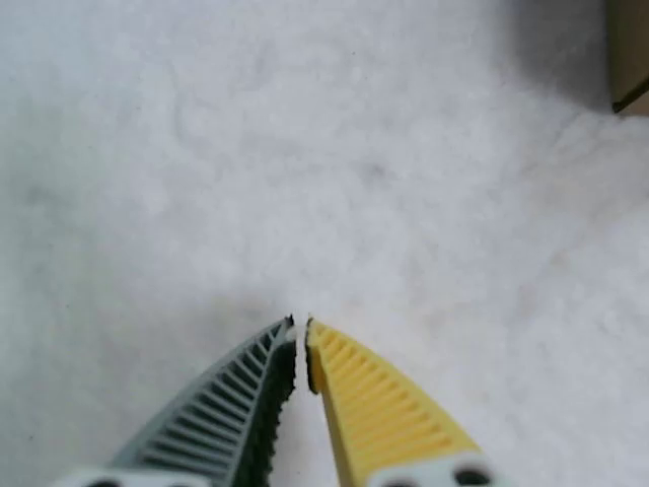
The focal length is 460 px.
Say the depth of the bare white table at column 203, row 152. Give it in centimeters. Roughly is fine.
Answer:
I'd estimate 16 centimeters.
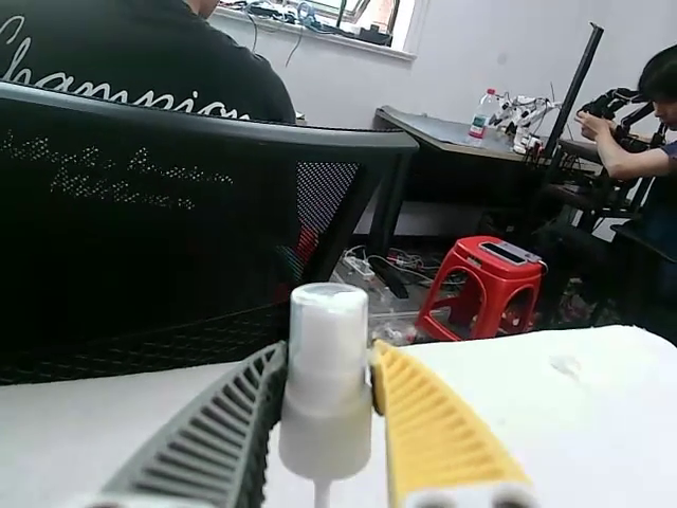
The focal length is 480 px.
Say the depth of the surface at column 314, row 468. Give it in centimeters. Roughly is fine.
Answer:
I'd estimate 12 centimeters.
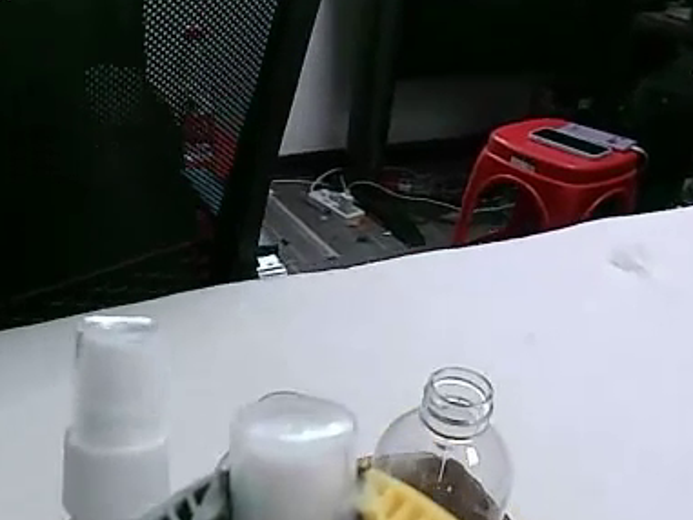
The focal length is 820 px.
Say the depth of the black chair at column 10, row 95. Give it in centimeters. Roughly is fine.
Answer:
I'd estimate 47 centimeters.
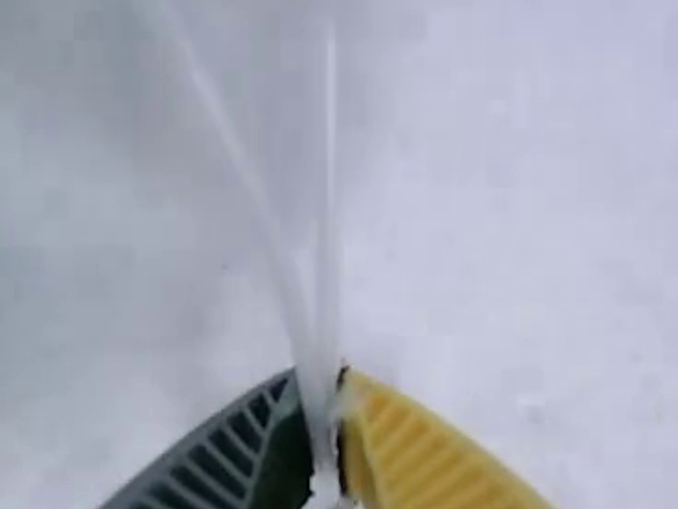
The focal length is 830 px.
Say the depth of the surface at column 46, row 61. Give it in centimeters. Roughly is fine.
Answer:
I'd estimate 13 centimeters.
